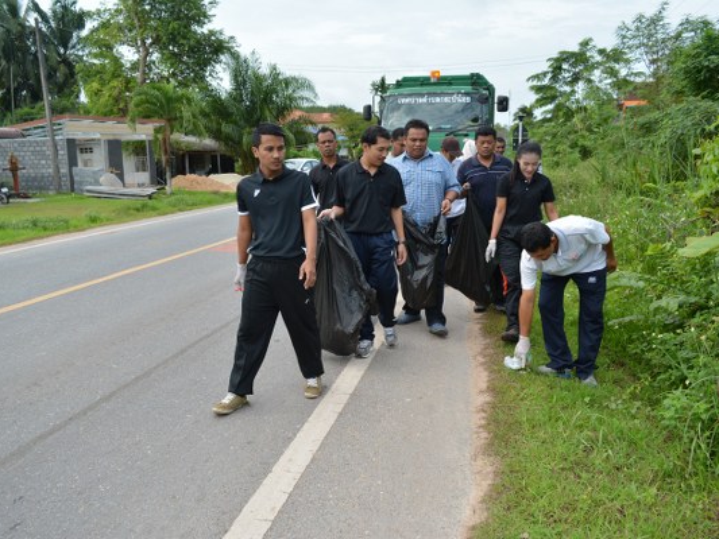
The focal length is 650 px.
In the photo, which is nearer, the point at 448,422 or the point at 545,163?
the point at 448,422

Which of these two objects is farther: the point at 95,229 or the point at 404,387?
the point at 95,229

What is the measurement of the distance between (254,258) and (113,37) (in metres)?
41.9

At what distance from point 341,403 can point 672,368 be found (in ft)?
7.13

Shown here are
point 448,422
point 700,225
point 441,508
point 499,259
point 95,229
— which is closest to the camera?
point 441,508

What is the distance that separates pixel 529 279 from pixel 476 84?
906 centimetres

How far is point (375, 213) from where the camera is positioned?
542 cm

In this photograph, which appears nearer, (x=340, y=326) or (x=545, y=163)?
(x=340, y=326)

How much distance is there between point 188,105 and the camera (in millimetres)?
26061

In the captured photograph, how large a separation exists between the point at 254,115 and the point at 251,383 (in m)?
30.4

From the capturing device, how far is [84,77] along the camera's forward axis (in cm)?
4401

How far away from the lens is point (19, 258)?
1067 centimetres

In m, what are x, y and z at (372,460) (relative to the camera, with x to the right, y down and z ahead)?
(0.07, 1.05, 3.57)

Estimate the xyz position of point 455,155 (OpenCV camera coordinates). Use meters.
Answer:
(1.21, -1.44, 8.22)

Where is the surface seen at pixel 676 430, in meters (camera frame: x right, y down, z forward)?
(1.69, 0.86, 3.46)

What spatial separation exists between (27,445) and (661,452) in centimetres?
355

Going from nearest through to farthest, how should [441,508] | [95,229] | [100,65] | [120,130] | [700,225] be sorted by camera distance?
[441,508] → [700,225] → [95,229] → [120,130] → [100,65]

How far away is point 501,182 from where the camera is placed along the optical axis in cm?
555

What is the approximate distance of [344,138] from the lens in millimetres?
47992

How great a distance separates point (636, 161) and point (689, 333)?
5.43m

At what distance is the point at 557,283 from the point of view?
180 inches

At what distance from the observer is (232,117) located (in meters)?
33.0

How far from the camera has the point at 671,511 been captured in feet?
9.30
